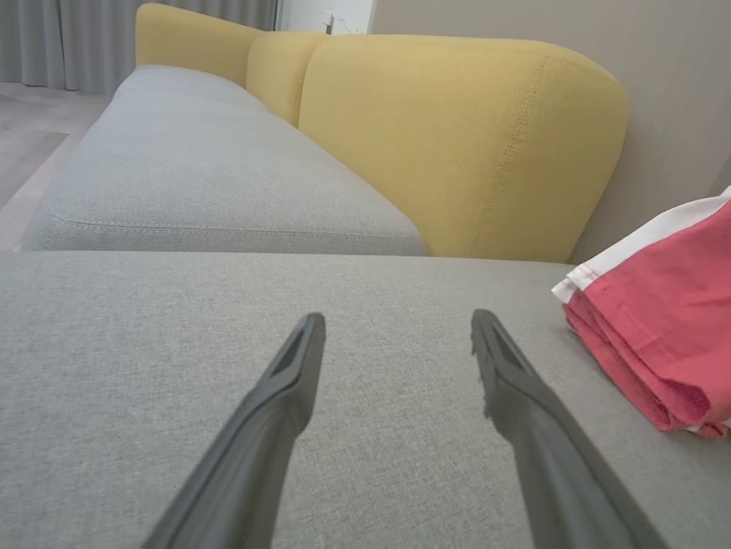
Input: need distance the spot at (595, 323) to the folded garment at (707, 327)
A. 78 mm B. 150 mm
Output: A.
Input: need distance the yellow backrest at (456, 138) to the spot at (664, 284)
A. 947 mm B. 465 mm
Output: B.
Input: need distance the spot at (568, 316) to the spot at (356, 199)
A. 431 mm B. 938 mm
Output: A.
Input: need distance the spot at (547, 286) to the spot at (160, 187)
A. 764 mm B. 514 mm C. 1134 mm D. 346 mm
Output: B.
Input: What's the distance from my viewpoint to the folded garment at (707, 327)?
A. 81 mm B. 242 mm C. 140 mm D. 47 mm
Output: B.
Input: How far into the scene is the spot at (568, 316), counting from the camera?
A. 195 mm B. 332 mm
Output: B.
